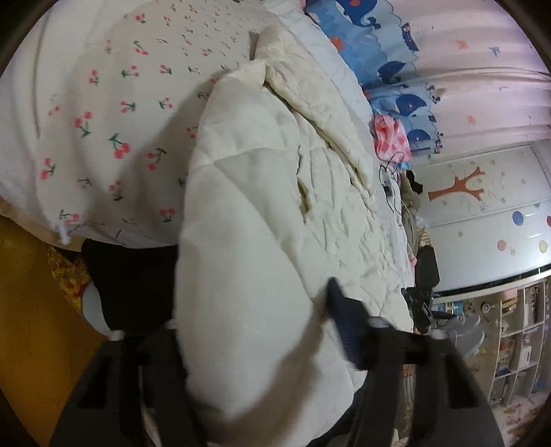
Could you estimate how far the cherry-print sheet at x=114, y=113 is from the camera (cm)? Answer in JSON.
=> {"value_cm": 8.1}
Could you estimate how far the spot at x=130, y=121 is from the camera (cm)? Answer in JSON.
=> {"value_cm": 9.1}
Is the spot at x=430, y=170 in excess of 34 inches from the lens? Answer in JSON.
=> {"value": true}
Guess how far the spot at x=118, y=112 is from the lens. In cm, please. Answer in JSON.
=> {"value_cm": 8.4}
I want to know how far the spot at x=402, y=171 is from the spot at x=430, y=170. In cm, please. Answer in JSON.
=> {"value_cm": 73.9}
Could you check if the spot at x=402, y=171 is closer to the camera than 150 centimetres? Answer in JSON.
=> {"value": true}
